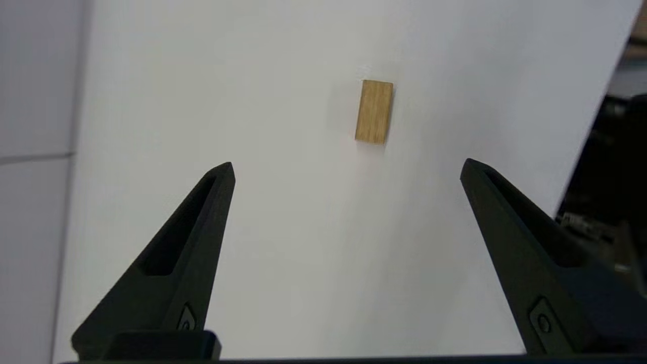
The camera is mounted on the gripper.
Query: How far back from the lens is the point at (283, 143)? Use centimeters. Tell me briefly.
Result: Approximately 36.9 centimetres.
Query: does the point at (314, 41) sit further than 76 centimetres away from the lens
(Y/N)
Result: N
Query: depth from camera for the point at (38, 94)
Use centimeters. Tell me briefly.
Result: 37.0 centimetres, roughly.
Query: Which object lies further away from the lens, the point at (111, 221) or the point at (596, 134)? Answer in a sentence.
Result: It would be the point at (111, 221).
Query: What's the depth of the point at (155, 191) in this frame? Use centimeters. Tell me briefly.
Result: Depth: 40.7 centimetres.
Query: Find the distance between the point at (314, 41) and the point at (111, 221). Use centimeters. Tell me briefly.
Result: Roughly 34.6 centimetres in a straight line.
